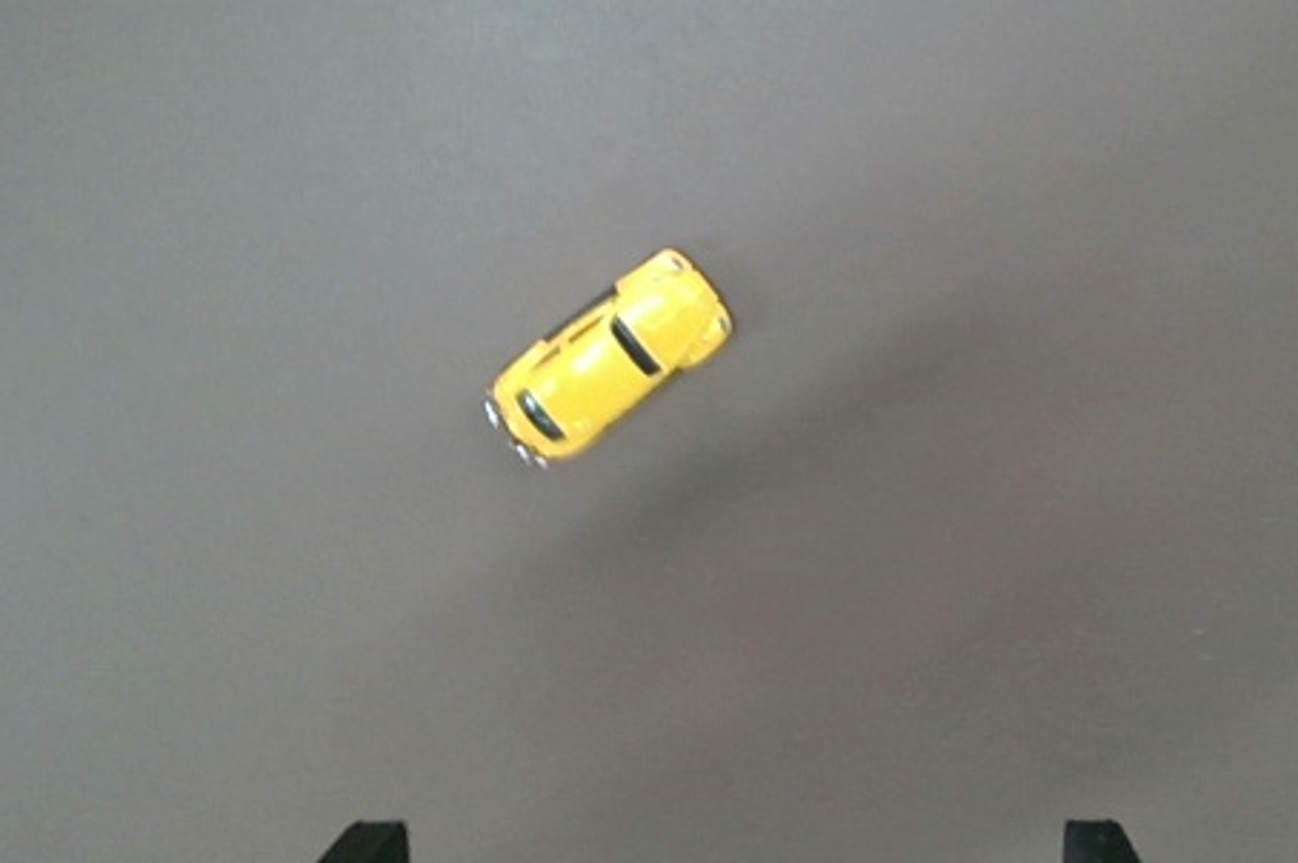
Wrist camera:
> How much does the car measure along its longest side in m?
0.110m
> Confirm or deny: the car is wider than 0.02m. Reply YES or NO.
YES
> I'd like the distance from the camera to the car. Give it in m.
0.456m
